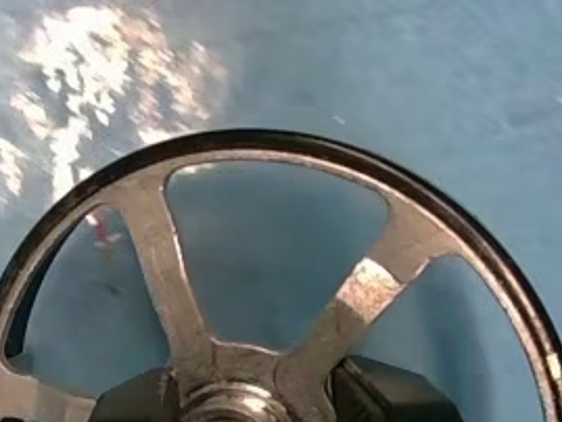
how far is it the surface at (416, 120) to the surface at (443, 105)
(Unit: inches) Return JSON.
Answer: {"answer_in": 0.2}
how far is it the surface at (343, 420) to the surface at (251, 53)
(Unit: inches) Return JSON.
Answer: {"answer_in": 2.6}
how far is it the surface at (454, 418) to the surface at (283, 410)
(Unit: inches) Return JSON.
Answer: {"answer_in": 0.9}
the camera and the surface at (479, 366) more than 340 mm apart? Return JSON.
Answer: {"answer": false}
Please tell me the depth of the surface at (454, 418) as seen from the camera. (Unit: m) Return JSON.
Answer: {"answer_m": 0.082}
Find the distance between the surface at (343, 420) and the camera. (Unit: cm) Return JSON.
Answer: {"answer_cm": 9.4}
